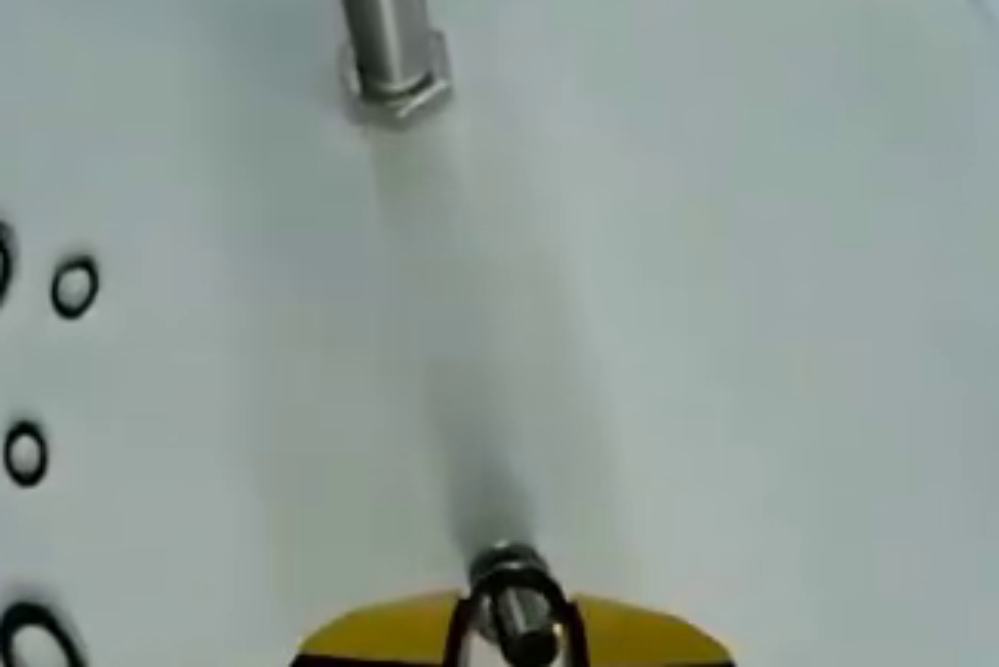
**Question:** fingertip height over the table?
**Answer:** 2.5 centimetres

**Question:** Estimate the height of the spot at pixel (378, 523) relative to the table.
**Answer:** 0.0 centimetres

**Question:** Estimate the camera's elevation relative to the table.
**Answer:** 16.0 centimetres

